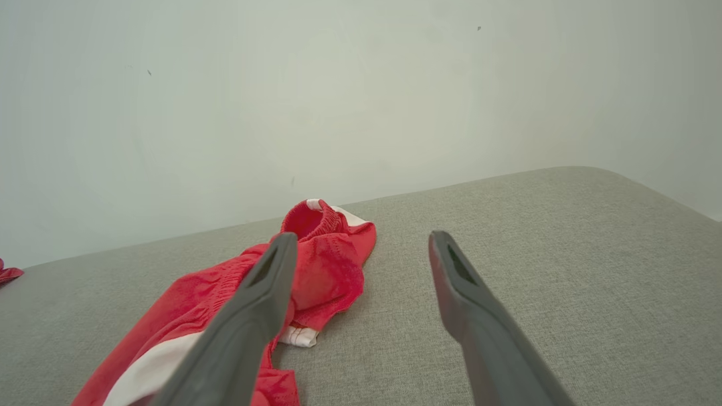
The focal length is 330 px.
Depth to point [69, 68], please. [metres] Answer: Close to 0.577 metres.
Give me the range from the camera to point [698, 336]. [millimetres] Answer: 189 millimetres from the camera.
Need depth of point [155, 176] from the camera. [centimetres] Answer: 65.7 centimetres.
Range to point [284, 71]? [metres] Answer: Estimated at 0.574 metres.
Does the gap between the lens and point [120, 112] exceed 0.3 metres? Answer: Yep
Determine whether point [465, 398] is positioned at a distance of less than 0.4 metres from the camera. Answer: Yep
